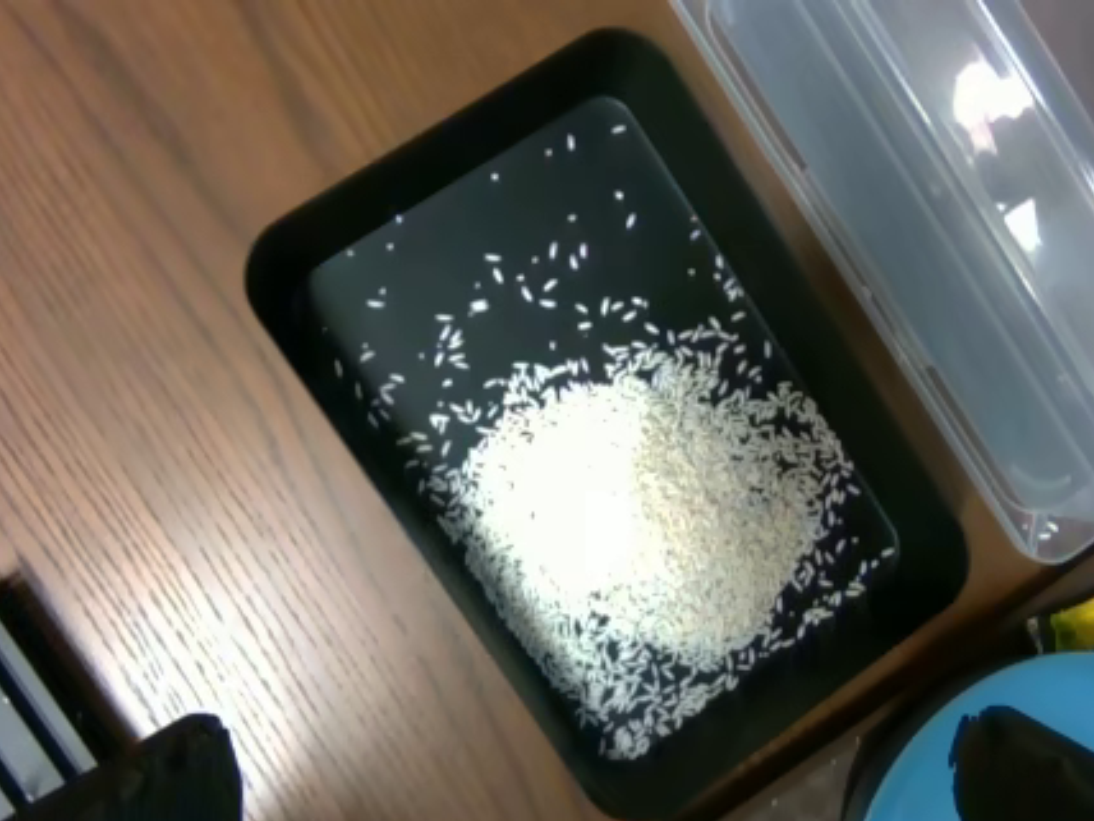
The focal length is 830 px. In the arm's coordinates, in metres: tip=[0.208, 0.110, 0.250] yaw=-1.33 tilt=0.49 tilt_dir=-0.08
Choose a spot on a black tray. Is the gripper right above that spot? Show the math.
Black tray: at (290, 244)
Where the gripper would land: (488, 549)
Gap right in the image ≈ -0.079 m
Gap up in the image ≈ 0.121 m
Image right, in the arm's axes = (cos(yaw), sin(yaw)) = (cos(-1.33), sin(-1.33)) = (0.238, -0.971)
Image up, in the arm's axes = (-sin(yaw), cos(yaw)) = (0.971, 0.238)
Move = gap right · image right + gap up · image up = -0.079 · (0.238, -0.971) + 0.121 · (0.971, 0.238) = (0.099, 0.106) m
Target = tip + move = (0.208, 0.110) + (0.099, 0.106) = (0.307, 0.216) m
Length of the move = √(0.099² + 0.106²) = 0.145 m
Lined up (within 0.02 m)? 0.145 ≥ 0.02, so no
